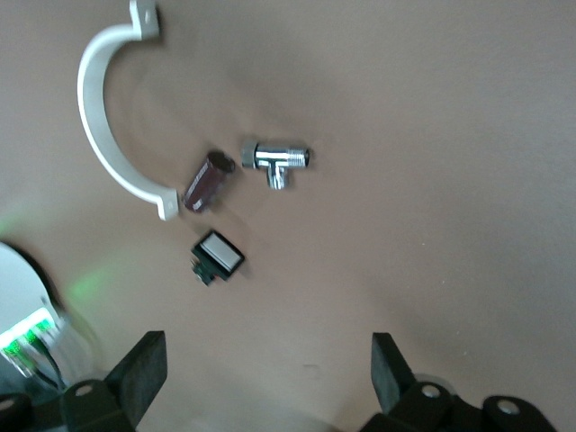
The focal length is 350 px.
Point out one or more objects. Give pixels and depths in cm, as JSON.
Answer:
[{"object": "chrome tee fitting", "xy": [275, 160], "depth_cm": 30.1}, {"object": "white pipe clamp", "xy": [103, 136], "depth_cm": 36.5}, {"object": "dark cylinder", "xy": [210, 181], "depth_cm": 32.4}, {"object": "small switch", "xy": [217, 256], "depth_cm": 36.3}]

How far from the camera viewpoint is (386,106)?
26.9cm

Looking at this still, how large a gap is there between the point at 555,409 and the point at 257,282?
0.319 meters

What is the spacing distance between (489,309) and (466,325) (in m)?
0.027

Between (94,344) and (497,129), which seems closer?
(497,129)

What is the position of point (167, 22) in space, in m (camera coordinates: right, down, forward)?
(-0.106, -0.170, 0.298)

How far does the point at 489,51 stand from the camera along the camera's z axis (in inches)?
9.13

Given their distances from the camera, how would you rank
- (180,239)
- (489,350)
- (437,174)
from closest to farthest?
(437,174)
(489,350)
(180,239)

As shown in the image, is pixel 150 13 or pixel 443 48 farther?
pixel 150 13

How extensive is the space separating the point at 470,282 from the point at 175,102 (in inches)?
12.46

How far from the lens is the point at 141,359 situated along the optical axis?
0.418ft

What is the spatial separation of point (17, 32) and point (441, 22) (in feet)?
1.328

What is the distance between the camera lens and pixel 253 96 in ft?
0.988

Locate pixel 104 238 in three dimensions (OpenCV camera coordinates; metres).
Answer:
(-0.242, 0.025, 0.452)

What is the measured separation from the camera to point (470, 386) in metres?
0.357

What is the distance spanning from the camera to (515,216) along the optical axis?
271 millimetres

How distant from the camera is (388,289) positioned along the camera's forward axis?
1.114 ft

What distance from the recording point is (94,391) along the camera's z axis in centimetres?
10.6
